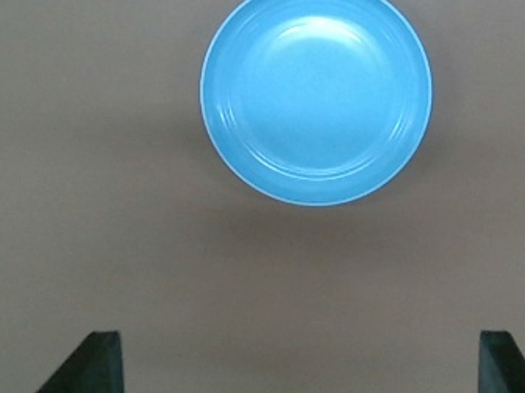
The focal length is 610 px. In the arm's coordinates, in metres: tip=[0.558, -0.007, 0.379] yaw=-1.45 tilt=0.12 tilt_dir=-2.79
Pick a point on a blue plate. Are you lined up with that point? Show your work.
Blue plate: at (316, 84)
Going straight down, the gripper lands at: (317, 100)
Gap right in the picture ≈ 0.000 m
Gap up in the picture ≈ 0.013 m
Picture right, in the arm's axes = (cos(yaw), sin(yaw)) = (cos(-1.45), sin(-1.45)) = (0.121, -0.993)
Picture up, in the arm's axes = (-sin(yaw), cos(yaw)) = (0.993, 0.121)
Move = gap right · picture right + gap up · picture up = 0.000 · (0.121, -0.993) + 0.013 · (0.993, 0.121) = (0.013, 0.002) m
New position = tip + move = (0.558, -0.007) + (0.013, 0.002) = (0.571, -0.005) m
Length of the move = √(0.013² + 0.002²) = 0.013 m
Lined up (within 0.02 m)? 0.013 < 0.02, so yes
